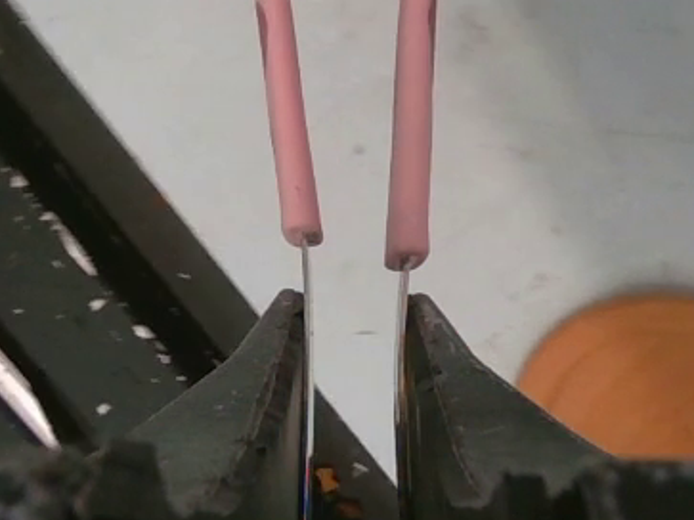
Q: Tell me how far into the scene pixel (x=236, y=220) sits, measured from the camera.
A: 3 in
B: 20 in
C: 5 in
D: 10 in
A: D
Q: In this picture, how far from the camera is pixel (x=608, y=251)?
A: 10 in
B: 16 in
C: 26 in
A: A
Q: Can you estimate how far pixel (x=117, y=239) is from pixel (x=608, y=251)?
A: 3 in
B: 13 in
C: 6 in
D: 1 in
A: C
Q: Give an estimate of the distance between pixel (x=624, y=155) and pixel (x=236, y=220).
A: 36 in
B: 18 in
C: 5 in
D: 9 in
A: C
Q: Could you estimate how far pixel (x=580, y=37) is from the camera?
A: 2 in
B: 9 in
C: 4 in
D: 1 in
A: B
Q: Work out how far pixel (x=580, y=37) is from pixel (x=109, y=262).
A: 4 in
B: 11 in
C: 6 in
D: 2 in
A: C
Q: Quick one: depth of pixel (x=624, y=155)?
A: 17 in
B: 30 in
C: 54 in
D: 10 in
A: D
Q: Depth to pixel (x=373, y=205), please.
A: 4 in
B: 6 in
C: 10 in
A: C
